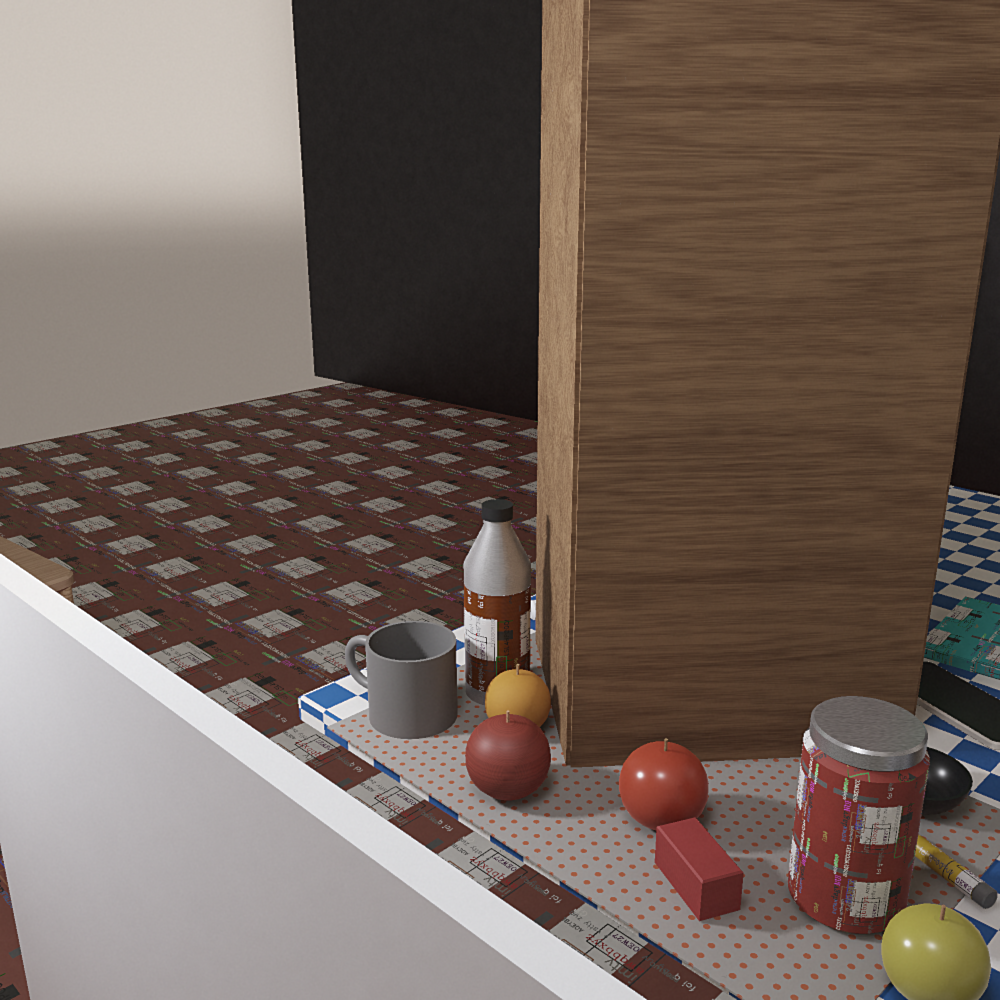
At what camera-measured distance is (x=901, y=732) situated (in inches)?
27.00

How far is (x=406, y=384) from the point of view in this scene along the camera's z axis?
5798 millimetres

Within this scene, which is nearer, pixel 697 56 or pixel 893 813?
pixel 893 813

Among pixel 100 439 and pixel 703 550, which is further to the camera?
pixel 100 439

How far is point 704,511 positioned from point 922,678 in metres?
0.38

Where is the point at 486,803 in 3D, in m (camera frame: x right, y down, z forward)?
(-0.011, 0.254, 0.855)

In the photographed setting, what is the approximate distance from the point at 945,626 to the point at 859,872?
53.4 cm

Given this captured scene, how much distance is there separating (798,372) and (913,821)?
0.34m

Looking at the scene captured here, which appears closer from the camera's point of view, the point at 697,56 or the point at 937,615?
the point at 697,56

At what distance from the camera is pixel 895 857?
687 millimetres

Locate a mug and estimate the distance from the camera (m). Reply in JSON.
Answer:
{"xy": [408, 685], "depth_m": 0.929}

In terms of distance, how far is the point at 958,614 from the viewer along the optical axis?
1174 mm

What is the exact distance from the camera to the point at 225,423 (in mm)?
5216

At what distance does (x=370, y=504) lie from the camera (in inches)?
158.66

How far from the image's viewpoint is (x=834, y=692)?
90.0cm

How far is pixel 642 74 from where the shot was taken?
2.367 ft

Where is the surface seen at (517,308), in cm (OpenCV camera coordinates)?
(8.8, -96.5, 514.8)

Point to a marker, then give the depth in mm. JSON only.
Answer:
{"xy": [955, 873], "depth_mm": 752}

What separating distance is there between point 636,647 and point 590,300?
29.7cm
